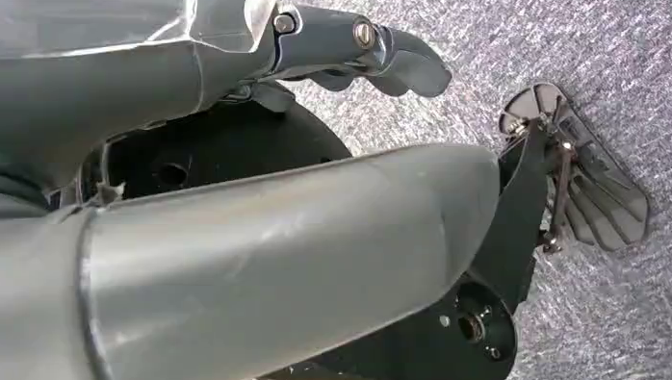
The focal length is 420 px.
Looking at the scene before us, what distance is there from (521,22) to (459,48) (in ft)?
0.283

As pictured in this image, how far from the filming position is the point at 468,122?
0.597 meters

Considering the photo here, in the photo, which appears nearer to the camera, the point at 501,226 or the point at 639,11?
the point at 501,226

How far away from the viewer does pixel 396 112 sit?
0.685 metres

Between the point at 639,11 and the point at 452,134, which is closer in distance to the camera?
the point at 639,11

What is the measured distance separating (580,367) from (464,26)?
0.472 metres

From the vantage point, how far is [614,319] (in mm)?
493

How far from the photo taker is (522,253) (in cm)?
30.8

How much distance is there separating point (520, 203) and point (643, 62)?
0.250 metres

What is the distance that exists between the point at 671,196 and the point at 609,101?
120 mm

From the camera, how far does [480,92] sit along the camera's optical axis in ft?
1.897

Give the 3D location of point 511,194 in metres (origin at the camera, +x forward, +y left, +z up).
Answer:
(0.346, -0.144, -0.004)

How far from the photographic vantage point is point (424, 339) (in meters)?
0.211

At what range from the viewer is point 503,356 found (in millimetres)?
238

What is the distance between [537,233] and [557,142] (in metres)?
0.196

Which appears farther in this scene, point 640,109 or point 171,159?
point 640,109

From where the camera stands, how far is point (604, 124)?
48.1 centimetres

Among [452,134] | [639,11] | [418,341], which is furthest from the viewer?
[452,134]

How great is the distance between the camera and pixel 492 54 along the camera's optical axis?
1.832ft

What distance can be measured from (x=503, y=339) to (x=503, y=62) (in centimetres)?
41.3

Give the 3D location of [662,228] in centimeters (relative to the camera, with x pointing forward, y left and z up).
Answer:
(45.3, -35.2, -4.2)

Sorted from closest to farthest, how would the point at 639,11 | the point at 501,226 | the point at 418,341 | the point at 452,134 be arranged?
the point at 418,341
the point at 501,226
the point at 639,11
the point at 452,134

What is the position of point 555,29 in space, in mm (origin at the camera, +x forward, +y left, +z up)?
(500, -261, 191)
